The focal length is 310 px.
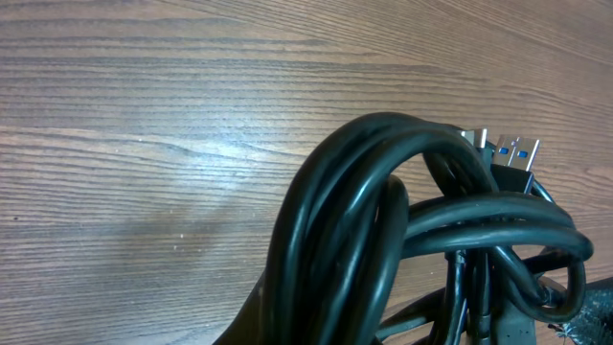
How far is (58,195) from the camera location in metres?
0.23

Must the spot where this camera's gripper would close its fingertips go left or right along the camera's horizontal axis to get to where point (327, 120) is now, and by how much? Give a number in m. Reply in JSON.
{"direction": "right", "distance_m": 0.022}

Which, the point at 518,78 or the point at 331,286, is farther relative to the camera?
the point at 518,78

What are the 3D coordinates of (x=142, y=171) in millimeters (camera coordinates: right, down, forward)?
(-137, -1, 257)

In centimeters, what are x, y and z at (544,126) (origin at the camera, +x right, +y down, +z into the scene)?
(37.7, -7.3, 49.0)

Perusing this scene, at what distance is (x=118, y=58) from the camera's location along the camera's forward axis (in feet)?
0.84

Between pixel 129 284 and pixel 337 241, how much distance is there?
24.3 centimetres

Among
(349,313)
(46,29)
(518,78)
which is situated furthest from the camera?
(518,78)

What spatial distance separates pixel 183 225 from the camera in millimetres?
266

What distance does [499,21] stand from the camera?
0.47 meters

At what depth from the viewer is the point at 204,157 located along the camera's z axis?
0.28 m

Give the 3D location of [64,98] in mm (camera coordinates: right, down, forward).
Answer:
(-189, -58, 240)

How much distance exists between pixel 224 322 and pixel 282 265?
0.24m

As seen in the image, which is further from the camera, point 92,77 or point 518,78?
point 518,78

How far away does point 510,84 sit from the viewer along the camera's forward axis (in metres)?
0.47

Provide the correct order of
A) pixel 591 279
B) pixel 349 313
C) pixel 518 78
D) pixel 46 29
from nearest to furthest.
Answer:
pixel 349 313 < pixel 46 29 < pixel 518 78 < pixel 591 279

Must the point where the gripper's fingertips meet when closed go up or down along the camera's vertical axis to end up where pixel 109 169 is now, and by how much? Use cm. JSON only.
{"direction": "up", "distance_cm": 3.7}

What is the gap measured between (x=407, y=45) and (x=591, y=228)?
0.45m

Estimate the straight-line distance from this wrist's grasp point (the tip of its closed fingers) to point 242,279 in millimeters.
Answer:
206

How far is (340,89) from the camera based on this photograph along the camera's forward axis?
0.34 metres

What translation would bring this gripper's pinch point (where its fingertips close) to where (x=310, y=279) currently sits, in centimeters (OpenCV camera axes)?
(0.2, -1.0, -2.6)

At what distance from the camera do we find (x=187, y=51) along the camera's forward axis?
28.0cm

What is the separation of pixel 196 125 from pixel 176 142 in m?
0.02

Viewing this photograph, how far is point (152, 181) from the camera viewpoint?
0.852 ft

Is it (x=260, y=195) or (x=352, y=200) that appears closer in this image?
(x=352, y=200)

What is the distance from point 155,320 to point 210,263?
60mm
